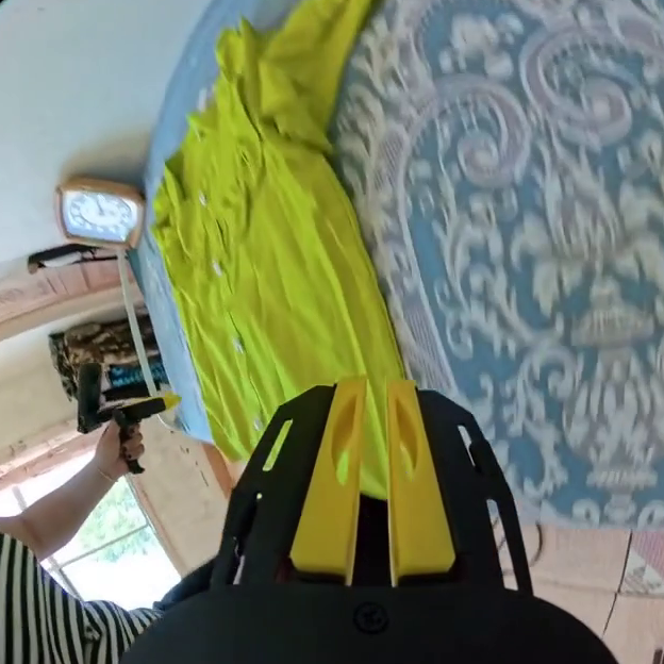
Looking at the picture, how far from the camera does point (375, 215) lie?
290 millimetres

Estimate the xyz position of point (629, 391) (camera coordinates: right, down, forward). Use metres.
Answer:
(0.198, 0.030, 0.132)

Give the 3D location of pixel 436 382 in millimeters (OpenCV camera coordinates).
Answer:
(98, 45, 262)

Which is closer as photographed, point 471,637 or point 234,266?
point 471,637

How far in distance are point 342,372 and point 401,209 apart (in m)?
0.196

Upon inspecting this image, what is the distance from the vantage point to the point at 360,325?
11.88 inches

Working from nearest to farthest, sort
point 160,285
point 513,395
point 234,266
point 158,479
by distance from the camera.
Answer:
point 513,395 → point 234,266 → point 160,285 → point 158,479

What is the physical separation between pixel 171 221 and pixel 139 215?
71.7cm

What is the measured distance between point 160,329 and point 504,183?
1564mm

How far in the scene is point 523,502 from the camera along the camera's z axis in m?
0.198

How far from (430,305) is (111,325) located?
3650 millimetres

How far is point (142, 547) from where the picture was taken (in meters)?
3.349

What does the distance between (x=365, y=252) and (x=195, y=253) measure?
22.66 inches

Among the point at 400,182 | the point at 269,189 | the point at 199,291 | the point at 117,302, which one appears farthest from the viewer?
the point at 117,302

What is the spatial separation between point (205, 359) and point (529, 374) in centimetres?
79.3

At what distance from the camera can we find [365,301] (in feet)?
0.985

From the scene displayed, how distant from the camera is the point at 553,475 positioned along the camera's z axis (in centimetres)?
17.6

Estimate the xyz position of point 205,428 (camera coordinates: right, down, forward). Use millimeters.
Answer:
(-518, 367, 1106)

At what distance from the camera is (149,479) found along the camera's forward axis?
11.909 ft

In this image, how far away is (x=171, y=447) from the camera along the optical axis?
391.0 centimetres

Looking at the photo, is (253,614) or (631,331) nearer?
(253,614)

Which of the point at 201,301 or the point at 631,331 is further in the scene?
the point at 201,301

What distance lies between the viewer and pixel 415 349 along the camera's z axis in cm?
27.7
